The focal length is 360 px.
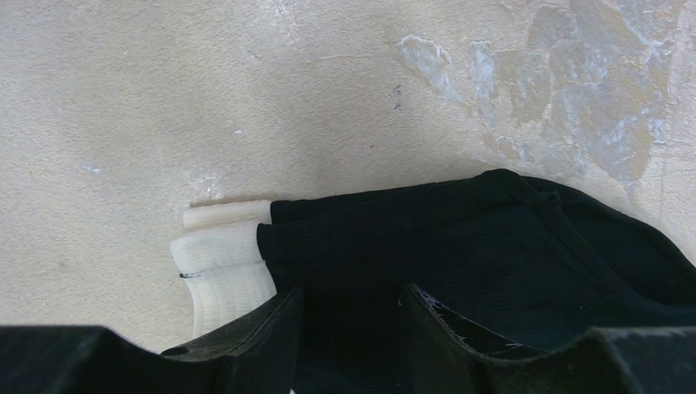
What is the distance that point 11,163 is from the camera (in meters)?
0.138

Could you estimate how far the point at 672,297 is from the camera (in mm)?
148

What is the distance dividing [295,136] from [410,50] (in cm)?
5.4

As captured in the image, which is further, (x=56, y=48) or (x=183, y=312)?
(x=183, y=312)

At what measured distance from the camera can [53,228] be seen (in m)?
0.145

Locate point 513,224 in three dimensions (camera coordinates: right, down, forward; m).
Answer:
(0.067, 0.011, 0.143)

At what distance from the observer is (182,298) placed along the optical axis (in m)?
0.154

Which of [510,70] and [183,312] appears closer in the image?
[510,70]

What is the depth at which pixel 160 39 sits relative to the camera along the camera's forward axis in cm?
12.9

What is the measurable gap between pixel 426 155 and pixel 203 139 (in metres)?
0.087

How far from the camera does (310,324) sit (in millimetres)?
149

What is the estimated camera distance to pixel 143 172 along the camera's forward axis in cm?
14.0

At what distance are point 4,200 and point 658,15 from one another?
0.262m

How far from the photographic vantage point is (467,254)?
144 millimetres

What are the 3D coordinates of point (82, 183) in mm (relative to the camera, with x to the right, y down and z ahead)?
(-104, -5, 141)

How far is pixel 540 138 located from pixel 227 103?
0.124m

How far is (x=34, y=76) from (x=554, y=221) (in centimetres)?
20.6

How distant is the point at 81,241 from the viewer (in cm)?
14.6

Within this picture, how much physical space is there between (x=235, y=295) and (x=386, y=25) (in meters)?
0.123

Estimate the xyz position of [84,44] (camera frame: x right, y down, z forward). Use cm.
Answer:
(-9.5, -5.5, 12.9)
